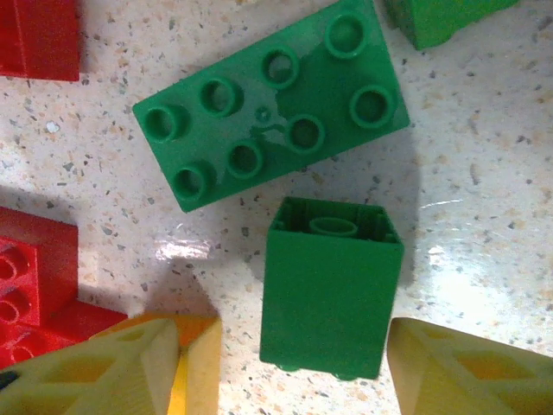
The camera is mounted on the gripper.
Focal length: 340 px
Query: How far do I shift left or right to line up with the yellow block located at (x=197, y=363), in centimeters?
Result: Just about 2.7 cm to the left.
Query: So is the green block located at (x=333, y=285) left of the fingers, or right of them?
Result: Right, that's it.
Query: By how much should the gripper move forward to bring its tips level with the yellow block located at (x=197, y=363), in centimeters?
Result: It's 0.7 cm.
